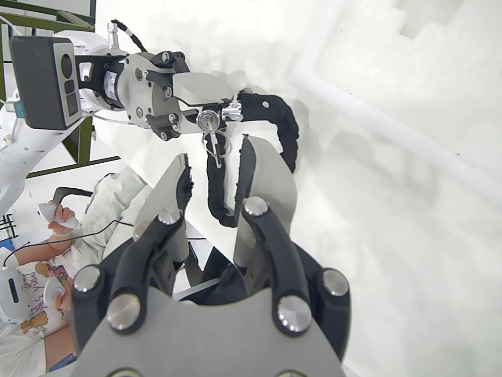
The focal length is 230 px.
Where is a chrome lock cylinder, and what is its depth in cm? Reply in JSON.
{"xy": [208, 120], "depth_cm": 18.9}
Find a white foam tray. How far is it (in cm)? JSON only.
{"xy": [395, 104], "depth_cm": 17.4}
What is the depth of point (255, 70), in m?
0.284
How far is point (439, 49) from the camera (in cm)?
15.1
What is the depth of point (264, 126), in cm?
29.4
